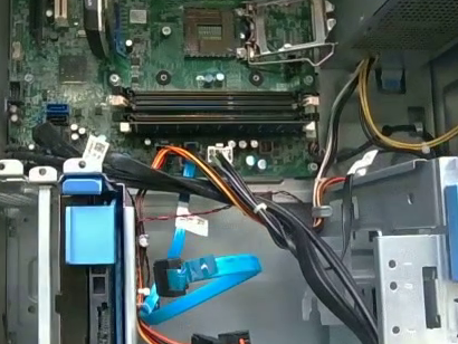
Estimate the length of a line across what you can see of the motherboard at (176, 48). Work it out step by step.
True span ≈ 24.6 cm
Opposite edges: (11, 43), (328, 54)
Span in pixels = √((328 - 11)² + (54 - 43)²) = 317 px
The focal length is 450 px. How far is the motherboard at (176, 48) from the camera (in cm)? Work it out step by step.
Depth = focal length · true span / span in pixels = 450 · 24.6 / 317 = 34.9 cm
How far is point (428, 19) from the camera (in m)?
0.293
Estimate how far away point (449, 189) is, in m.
0.206
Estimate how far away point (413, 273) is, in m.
0.205
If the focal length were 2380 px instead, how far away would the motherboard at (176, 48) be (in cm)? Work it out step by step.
Depth = focal length · true span / span in pixels = 2380 · 24.6 / 317 = 184.7 cm
